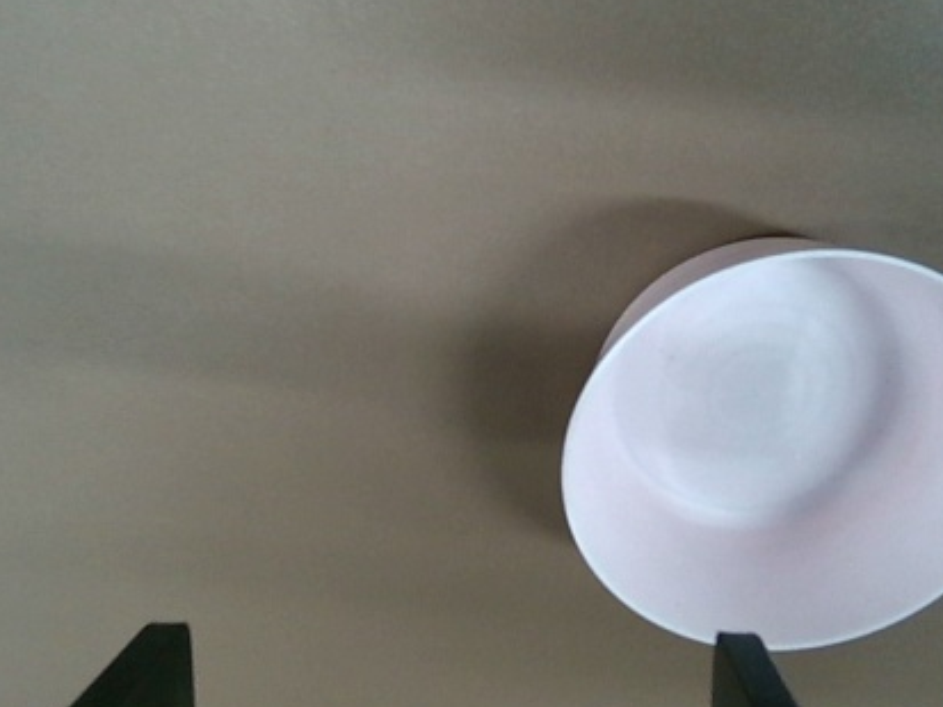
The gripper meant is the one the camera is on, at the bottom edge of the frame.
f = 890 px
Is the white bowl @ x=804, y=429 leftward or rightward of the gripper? Relative to my fingers, the white bowl is on my right.
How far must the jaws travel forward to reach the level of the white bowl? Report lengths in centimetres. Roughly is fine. Only counting the approach direction, the white bowl is forward of the fingertip plane by 11 centimeters.
